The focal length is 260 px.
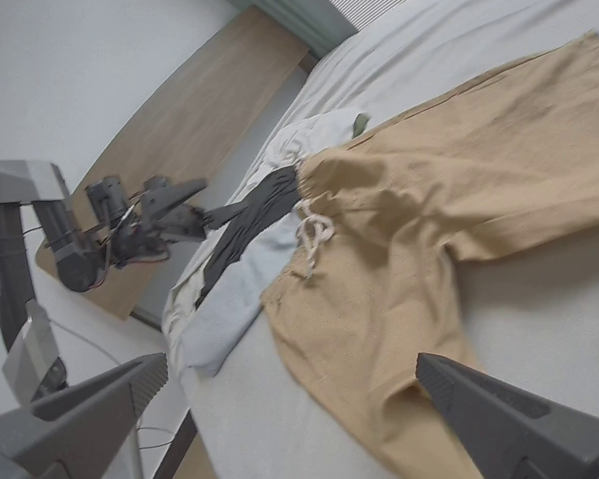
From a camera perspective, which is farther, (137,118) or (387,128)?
(137,118)

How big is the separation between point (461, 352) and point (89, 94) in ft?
4.189

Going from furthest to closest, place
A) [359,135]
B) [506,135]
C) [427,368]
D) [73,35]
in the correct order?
[73,35], [359,135], [506,135], [427,368]

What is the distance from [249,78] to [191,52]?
0.294m

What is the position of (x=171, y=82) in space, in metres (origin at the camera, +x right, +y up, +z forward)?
(-0.512, 0.626, 0.896)

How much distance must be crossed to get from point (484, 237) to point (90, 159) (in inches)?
44.30

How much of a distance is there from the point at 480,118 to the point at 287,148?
1.365ft

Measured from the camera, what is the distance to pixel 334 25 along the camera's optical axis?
1.050m

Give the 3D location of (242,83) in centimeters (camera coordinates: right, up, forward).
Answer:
(-24.8, 68.3, 104.3)

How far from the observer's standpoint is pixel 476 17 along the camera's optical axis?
334mm

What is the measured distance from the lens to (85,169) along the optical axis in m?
0.779

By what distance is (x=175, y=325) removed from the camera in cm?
67.2

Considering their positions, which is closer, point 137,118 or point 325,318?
point 325,318

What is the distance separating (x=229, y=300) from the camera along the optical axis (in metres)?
0.458

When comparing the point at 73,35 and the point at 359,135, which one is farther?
the point at 73,35

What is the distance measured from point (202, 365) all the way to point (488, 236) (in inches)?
16.32

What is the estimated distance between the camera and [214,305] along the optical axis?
1.528ft

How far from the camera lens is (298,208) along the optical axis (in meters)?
0.397

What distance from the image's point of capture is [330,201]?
336 mm

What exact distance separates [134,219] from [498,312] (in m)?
0.395

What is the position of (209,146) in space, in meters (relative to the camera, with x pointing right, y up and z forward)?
(-0.350, 0.360, 0.968)

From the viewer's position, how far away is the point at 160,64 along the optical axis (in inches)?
35.53

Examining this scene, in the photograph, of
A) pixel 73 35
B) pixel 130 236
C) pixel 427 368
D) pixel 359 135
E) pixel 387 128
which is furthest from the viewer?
pixel 73 35
